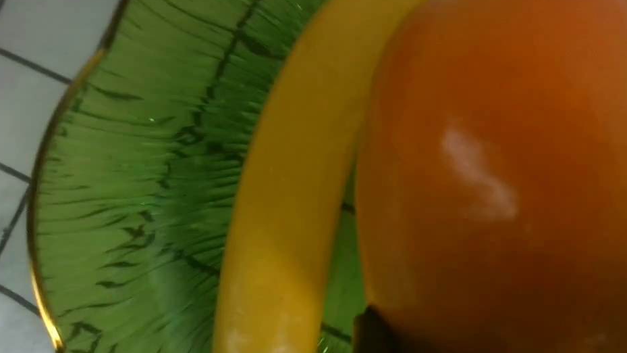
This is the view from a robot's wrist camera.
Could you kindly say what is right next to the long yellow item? A large, rounded orange object
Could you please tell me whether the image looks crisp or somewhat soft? The image looks somewhat soft and slightly blurry.
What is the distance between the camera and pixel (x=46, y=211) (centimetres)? 20.0 cm.
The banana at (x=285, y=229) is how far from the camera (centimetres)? 16.7 cm.
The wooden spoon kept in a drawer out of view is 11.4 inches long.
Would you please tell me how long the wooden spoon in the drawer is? The wooden spoon is 11.4 inches long.
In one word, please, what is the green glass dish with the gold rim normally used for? Serving
